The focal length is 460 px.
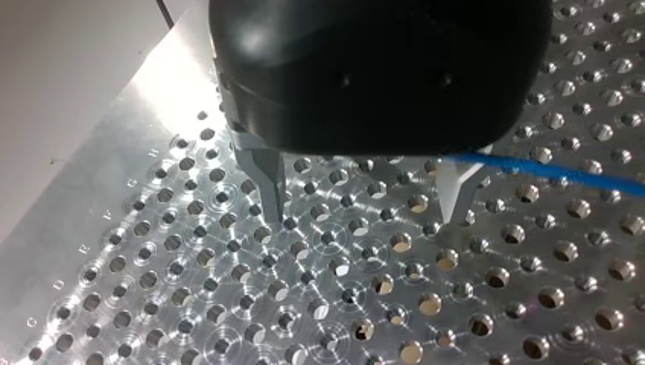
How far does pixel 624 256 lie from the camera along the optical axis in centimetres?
17.8

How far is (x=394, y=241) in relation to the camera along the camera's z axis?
0.20 m

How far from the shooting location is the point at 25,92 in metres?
1.41

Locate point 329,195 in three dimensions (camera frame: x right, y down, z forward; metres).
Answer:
(0.001, -0.001, 0.218)

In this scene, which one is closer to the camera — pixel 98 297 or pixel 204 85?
pixel 98 297

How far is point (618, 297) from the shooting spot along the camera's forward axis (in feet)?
0.56

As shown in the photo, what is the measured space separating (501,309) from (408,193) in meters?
0.06

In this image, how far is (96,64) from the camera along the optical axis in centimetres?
139.2

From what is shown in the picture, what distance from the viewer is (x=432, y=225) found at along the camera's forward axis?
0.659 feet

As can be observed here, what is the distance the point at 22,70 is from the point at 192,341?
1624 millimetres

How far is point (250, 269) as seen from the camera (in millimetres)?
209

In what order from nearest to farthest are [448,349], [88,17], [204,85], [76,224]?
[448,349] → [76,224] → [204,85] → [88,17]

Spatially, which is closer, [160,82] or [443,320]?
[443,320]

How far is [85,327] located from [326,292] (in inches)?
4.44

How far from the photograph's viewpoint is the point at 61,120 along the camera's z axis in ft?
4.30

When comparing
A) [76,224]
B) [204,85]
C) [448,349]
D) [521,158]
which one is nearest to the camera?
[448,349]

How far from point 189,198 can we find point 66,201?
73 mm

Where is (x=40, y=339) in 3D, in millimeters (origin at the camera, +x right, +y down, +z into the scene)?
(-133, 66, 214)

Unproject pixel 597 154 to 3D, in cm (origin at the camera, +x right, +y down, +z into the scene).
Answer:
(11.6, -1.8, 19.9)

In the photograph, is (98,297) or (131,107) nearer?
(98,297)

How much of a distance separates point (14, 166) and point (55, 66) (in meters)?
0.36

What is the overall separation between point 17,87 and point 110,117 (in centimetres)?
145.0

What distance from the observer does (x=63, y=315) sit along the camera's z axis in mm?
218
